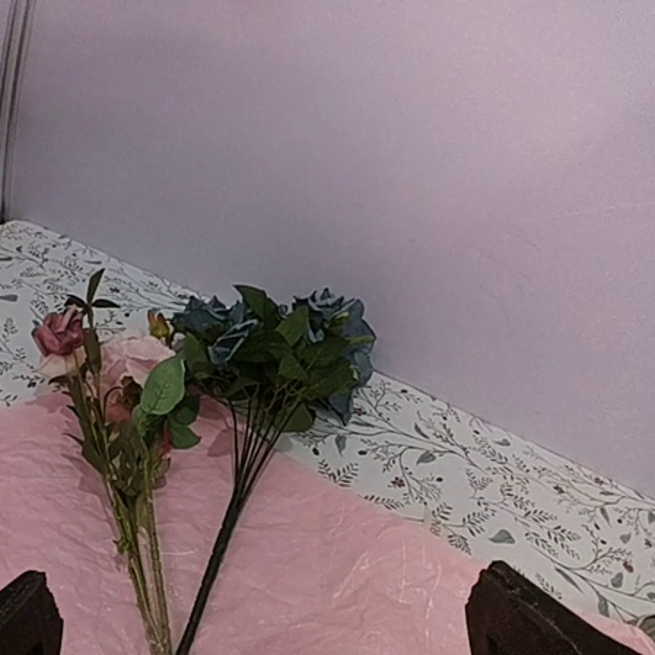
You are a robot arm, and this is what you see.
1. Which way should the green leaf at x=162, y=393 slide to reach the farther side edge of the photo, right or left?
right
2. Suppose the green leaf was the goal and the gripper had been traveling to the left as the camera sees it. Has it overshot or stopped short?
stopped short
